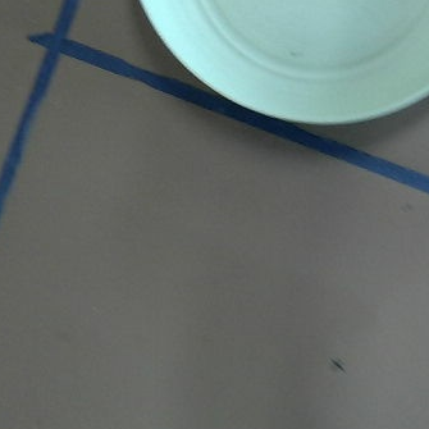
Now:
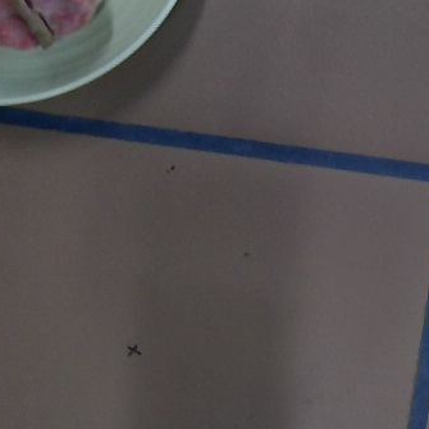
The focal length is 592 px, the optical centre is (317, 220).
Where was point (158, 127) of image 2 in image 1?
[404, 167]
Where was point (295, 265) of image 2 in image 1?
out of view
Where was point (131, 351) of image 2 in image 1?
[335, 366]
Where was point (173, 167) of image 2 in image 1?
[409, 206]
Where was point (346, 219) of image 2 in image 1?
out of view
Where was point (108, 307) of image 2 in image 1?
[319, 319]
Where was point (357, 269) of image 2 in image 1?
out of view
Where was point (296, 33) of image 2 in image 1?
out of view
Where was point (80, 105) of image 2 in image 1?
[338, 131]
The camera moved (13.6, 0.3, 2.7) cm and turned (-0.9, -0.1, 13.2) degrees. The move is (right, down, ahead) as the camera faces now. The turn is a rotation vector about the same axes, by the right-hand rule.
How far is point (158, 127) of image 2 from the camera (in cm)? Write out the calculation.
Same point in image 1: (404, 167)
Lens distortion: small
Without the rotation = (404, 167) rotated by (0.9, 0.1, -13.2) degrees = (390, 139)
Disparity in x = 390 - 158 = 232 px
Pixels from centre = 390 - 317 = 73 px
Depth = (focal length · move right - pixels from centre · move ahead) / disparity = (592 · 13.6 - 73 · 2.7) / 232 = (8051.2 - 197.1) / 232 = 7854.1 / 232 = 33.9 cm
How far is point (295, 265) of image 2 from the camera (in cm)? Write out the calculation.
Same point in image 1: out of view, so can't triangulate
Estimated depth ≈ 33.8 cm
